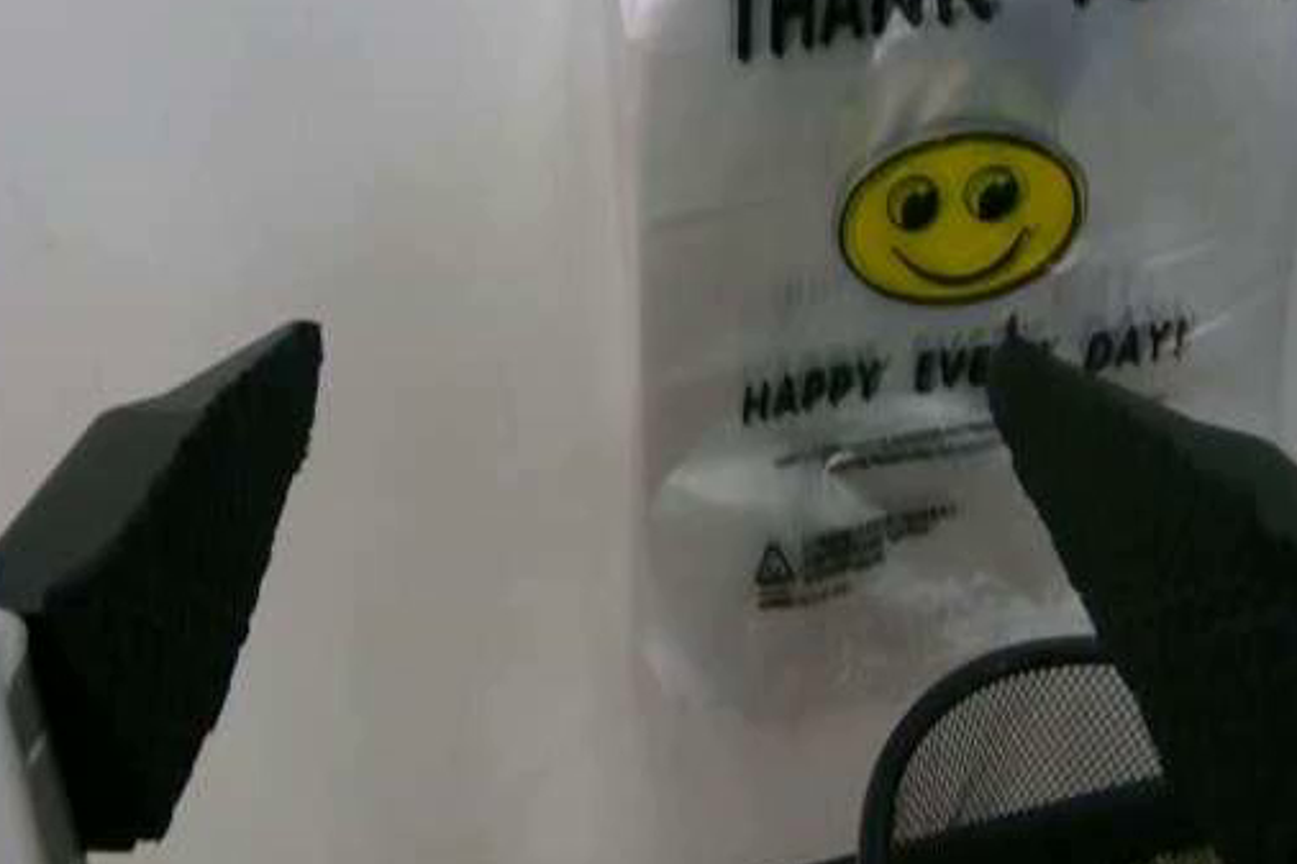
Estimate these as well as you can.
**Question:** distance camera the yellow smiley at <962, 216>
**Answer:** 385 mm.

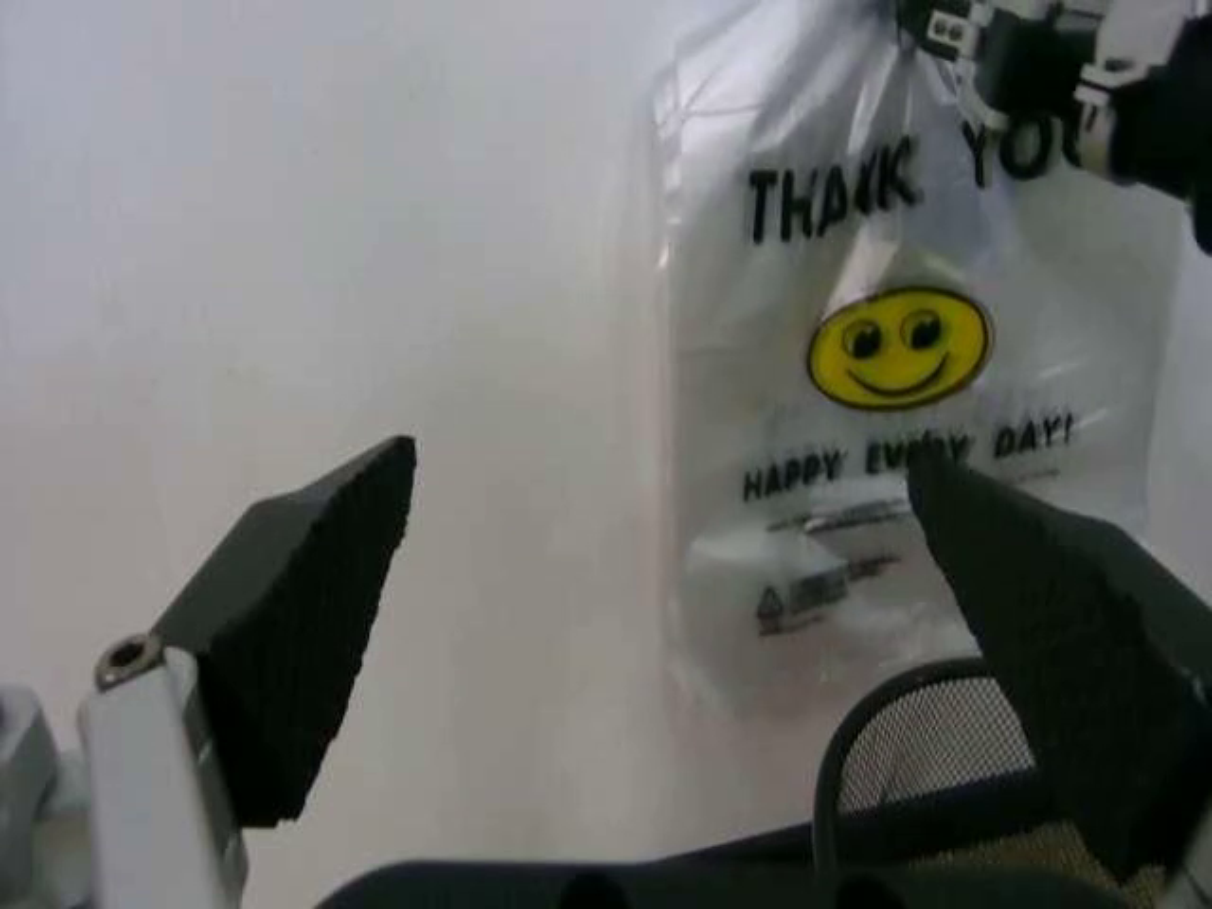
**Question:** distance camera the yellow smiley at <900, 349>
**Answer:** 389 mm.

